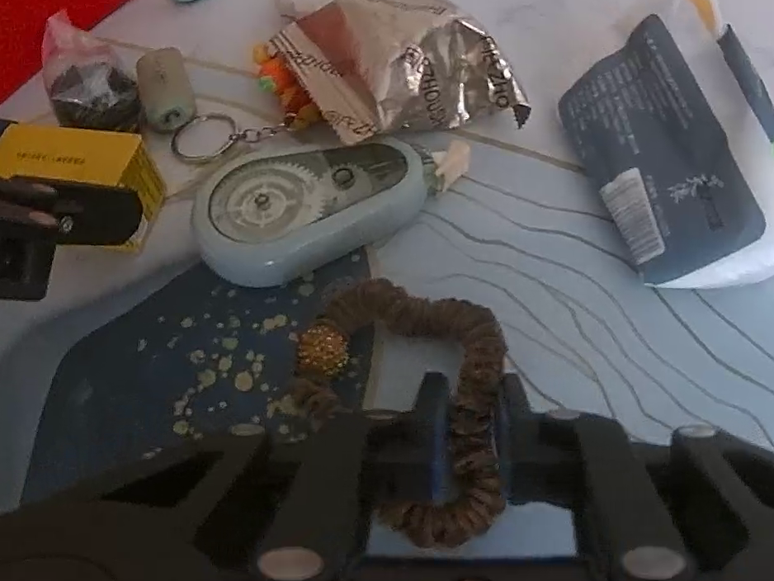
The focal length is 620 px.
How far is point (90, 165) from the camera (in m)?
0.18
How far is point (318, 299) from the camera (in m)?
0.19
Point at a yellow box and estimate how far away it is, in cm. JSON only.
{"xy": [49, 152], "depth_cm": 17.8}
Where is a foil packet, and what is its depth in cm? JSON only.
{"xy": [384, 62], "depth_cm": 20.2}
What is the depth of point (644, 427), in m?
0.17
